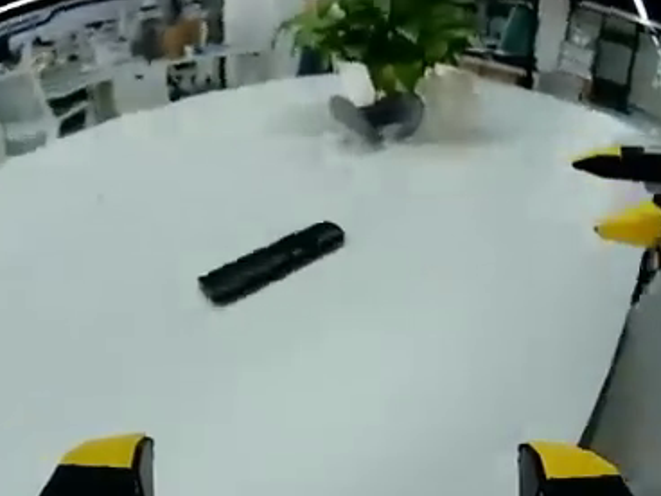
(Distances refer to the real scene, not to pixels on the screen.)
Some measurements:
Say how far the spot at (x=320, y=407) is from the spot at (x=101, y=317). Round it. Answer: 22 centimeters
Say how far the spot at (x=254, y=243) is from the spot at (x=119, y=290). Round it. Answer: 15 centimeters
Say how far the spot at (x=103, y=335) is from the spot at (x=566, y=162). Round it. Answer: 77 centimeters
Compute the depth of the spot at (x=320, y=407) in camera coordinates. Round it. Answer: 24 centimeters
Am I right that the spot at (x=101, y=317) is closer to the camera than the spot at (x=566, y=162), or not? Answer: yep
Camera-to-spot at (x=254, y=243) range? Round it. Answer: 39 centimeters
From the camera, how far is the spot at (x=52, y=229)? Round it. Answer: 42 centimeters
